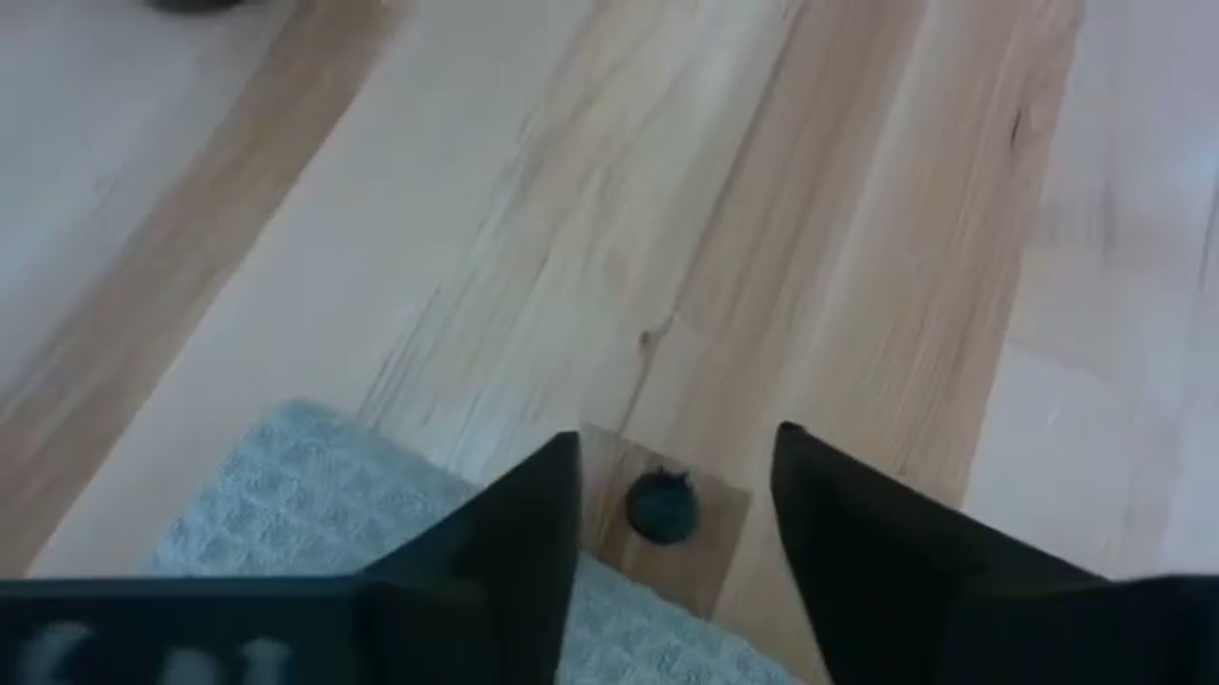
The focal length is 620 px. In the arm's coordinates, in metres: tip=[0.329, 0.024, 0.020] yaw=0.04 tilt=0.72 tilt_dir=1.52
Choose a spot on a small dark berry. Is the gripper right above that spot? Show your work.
Small dark berry: pixel (659, 505)
Spot straight below the gripper: (653, 479)
Gap right in the image ≈ 0.002 m
Gap up in the image ≈ -0.006 m
Image right, in the arm's axes = (cos(yaw), sin(yaw)) = (cos(0.04), sin(0.04)) = (0.999, 0.040)
Image up, in the arm's axes = (-sin(yaw), cos(yaw)) = (-0.040, 0.999)
Move = gap right * image right + gap up * image up = 0.002 * (0.999, 0.040) + (-0.006) * (-0.040, 0.999) = (0.002, -0.006) m
Goal = tip + move = (0.329, 0.024) + (0.002, -0.006) = (0.331, 0.018) m
Distance to move = sqrt(0.002^2 + (-0.006)^2) = 0.006 m
Lined up (within 0.02 m)? 0.006 < 0.02, so yes
